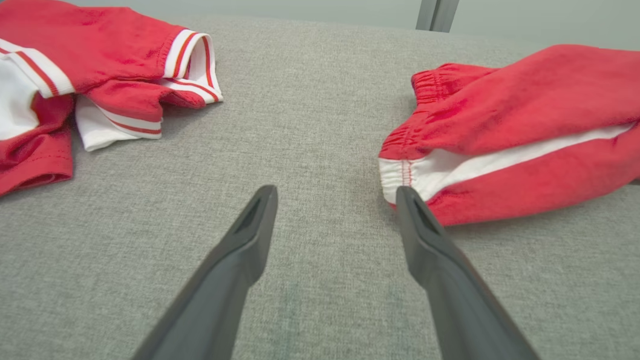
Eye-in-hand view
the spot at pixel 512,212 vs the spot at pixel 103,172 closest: the spot at pixel 512,212
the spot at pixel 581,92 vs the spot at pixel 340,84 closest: the spot at pixel 581,92
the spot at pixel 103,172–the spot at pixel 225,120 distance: 8.4 cm
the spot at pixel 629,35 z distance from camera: 60.0 cm
